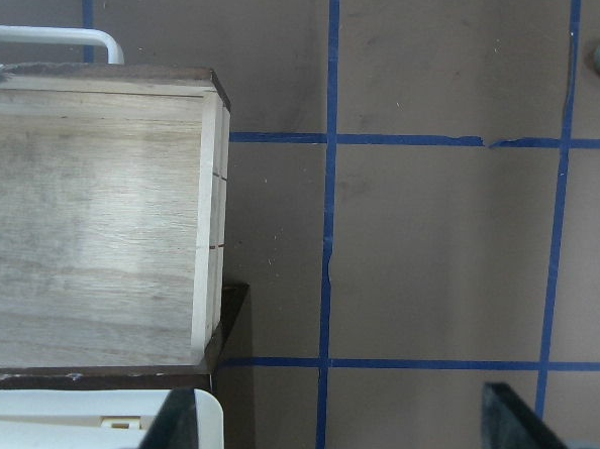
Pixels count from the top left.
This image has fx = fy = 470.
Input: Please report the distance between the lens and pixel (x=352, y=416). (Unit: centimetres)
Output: About 51.2 centimeters.
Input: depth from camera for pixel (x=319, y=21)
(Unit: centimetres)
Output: About 45.9 centimeters.
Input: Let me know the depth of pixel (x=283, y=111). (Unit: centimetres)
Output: About 47.1 centimeters.
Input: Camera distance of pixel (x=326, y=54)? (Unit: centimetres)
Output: About 46.4 centimeters.
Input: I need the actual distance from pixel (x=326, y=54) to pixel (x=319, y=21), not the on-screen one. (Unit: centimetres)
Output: About 3.2 centimeters.
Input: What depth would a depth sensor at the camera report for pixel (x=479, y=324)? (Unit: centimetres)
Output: About 49.9 centimeters.
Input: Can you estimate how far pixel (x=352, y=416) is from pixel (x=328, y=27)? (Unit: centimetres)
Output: About 40.7 centimeters.
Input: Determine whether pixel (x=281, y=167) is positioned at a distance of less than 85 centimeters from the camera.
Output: Yes.
